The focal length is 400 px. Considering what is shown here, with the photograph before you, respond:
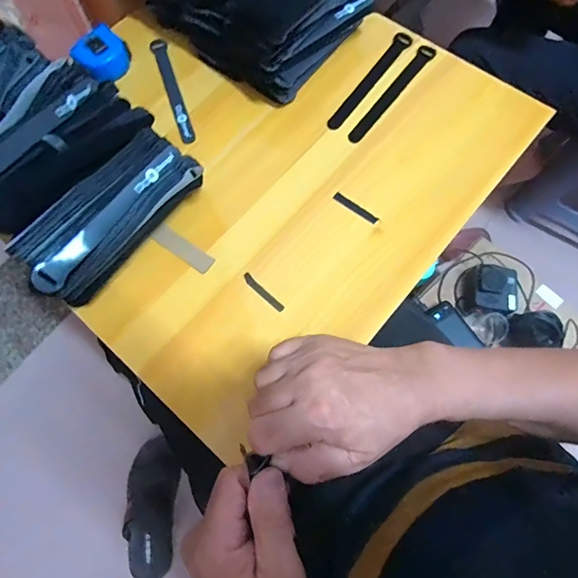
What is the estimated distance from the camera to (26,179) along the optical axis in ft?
1.29

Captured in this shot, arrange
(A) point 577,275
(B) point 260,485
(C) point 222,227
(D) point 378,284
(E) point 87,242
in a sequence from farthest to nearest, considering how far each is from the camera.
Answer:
(A) point 577,275
(C) point 222,227
(D) point 378,284
(E) point 87,242
(B) point 260,485

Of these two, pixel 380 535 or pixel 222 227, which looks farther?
pixel 222 227

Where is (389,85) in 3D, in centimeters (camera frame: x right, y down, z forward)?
(14.2, -28.6, 56.5)

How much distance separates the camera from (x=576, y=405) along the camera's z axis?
11.85 inches

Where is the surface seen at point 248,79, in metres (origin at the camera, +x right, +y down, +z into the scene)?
(-0.056, -0.290, 0.555)

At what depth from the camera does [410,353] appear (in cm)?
29.6

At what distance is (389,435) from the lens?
0.27 meters

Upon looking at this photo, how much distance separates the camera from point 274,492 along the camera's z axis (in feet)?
0.82

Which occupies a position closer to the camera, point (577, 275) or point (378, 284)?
point (378, 284)

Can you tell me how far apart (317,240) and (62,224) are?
274 mm

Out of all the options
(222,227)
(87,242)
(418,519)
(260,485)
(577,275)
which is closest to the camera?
(260,485)

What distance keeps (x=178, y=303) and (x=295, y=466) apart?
25.9 cm

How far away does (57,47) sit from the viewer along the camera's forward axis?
72.1cm

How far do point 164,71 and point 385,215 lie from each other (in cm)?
37.3

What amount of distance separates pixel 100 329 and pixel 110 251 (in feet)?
0.31

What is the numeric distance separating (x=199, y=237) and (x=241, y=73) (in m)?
0.24

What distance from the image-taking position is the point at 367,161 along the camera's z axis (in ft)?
1.70

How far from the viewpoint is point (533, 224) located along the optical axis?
1033mm

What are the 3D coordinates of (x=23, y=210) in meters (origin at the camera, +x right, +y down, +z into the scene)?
(-0.263, -0.077, 0.396)

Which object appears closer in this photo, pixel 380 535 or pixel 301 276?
pixel 380 535

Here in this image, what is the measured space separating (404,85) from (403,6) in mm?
396

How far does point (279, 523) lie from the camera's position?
0.802ft
